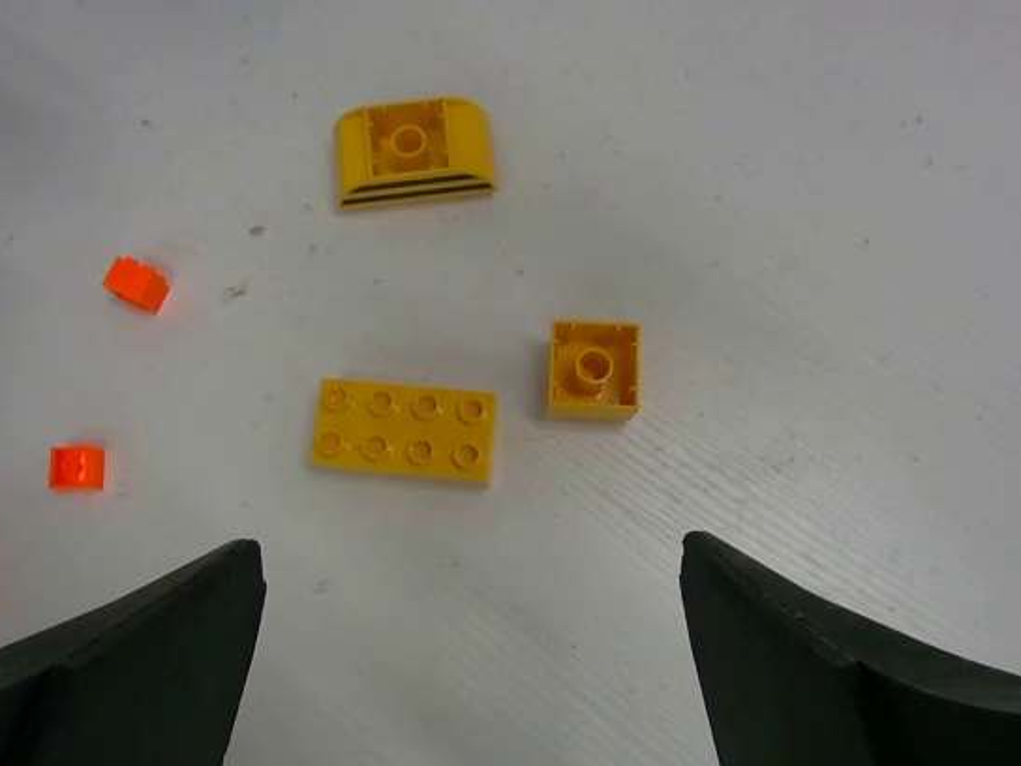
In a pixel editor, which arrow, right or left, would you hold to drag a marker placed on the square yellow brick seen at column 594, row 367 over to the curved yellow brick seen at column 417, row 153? Left
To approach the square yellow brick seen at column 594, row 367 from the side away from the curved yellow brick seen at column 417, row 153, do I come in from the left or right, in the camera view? Right
